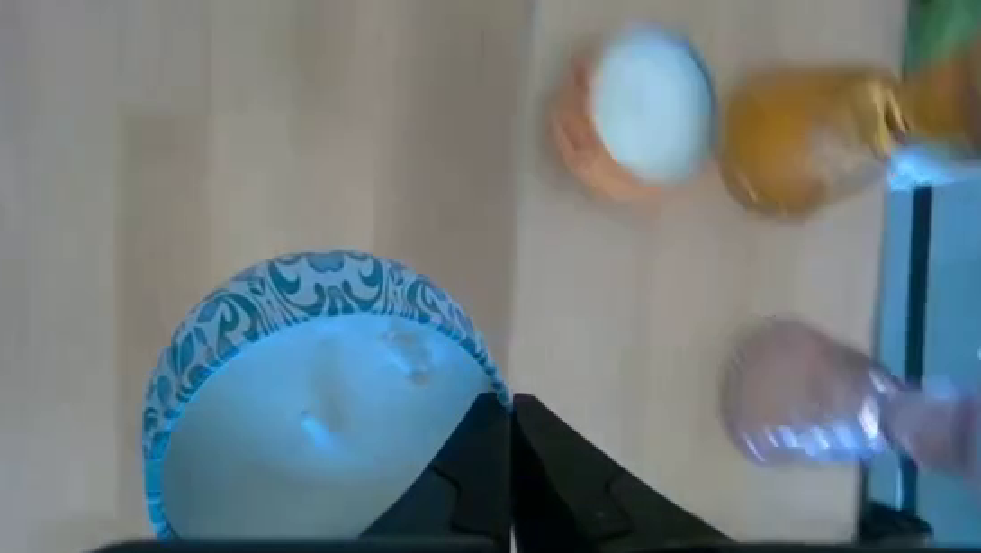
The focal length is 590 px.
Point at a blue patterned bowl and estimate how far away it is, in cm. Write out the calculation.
Pixel: (324, 370)
Edge pixels: (147, 398), (507, 389)
Apparent span = √((507 − 147)² + (398 − 389)²) = 360 px
Real span ≈ 6.3 cm
Depth = focal length × real span ÷ apparent span = 590 × 6.3 ÷ 360 = 10.3 cm
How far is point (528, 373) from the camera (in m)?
0.238
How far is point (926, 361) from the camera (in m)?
1.628
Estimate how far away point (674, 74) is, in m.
0.217
